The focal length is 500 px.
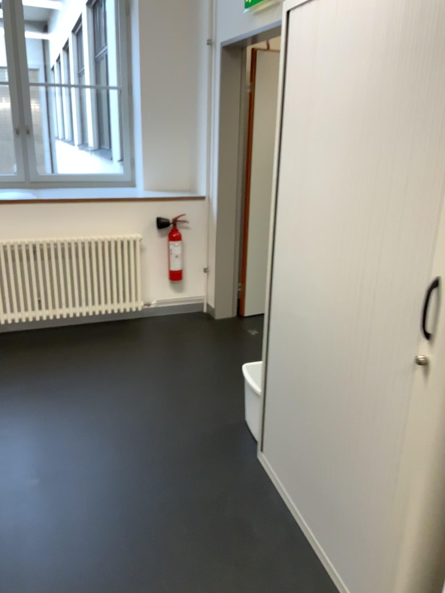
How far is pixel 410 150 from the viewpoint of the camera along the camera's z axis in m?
1.16

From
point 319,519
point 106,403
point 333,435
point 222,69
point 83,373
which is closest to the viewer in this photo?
point 333,435

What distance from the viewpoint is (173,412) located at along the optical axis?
2.69 m

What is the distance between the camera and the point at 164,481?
7.06 feet

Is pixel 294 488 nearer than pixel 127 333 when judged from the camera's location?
Yes

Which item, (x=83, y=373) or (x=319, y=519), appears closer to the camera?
(x=319, y=519)

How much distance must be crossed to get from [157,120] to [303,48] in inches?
106

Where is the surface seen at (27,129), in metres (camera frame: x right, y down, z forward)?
(-1.57, -1.30, 4.02)

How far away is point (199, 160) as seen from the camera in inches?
156

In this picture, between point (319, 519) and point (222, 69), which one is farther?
point (222, 69)

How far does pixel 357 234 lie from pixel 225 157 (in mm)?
2500

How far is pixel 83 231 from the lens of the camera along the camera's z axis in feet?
12.0

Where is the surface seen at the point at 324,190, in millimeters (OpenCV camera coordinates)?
(324, -315, 1566)

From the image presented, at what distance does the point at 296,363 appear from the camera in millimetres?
1829

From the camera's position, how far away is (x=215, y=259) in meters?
4.00

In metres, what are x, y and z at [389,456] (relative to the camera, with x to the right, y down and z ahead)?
(0.45, 0.44, 1.33)

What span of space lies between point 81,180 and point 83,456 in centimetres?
264

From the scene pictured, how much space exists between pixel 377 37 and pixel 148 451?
193 cm

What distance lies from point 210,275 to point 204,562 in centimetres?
256

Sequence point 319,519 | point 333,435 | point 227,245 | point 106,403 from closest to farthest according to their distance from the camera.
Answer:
point 333,435 → point 319,519 → point 106,403 → point 227,245

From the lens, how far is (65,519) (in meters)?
1.93

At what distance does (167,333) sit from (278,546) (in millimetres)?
2078

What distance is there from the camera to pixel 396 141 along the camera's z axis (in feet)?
3.96
